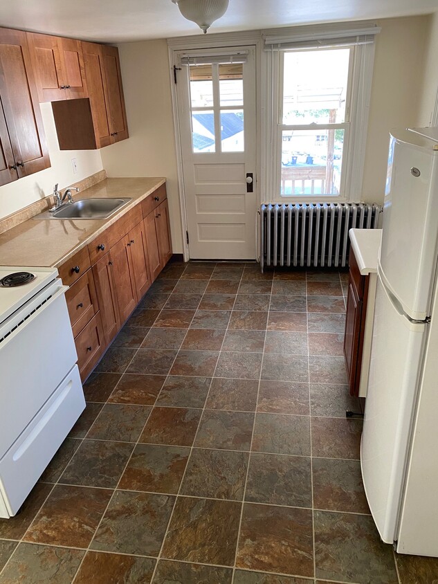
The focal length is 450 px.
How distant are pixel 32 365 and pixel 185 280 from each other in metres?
2.44

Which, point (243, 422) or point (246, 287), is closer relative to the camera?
point (243, 422)

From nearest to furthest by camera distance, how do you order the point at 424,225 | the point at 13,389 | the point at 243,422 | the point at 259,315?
the point at 424,225, the point at 13,389, the point at 243,422, the point at 259,315

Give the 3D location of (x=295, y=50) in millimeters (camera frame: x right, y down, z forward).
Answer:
(655, -2082, 3893)

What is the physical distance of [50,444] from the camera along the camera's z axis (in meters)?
2.24

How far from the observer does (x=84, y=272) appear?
9.07 feet

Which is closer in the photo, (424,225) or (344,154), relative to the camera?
(424,225)

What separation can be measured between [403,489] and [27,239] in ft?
8.02

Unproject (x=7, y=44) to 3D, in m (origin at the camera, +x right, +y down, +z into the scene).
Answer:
(-1.17, -1.37, 2.51)

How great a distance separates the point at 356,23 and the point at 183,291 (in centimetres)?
266

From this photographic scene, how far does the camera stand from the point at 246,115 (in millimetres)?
4180

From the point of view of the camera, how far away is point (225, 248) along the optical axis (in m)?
4.76

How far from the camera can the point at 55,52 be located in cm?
303

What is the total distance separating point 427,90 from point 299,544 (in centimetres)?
343

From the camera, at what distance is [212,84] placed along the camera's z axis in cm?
413

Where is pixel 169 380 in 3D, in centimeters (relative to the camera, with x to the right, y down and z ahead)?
(-32, 57, 294)

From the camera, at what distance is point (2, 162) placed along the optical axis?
2498 mm

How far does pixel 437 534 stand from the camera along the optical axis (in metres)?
1.70

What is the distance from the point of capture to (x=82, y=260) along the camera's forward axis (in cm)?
272

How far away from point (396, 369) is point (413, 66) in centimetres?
322

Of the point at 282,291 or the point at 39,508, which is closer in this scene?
the point at 39,508

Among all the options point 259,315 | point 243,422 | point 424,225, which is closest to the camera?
point 424,225

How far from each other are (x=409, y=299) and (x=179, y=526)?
135 cm
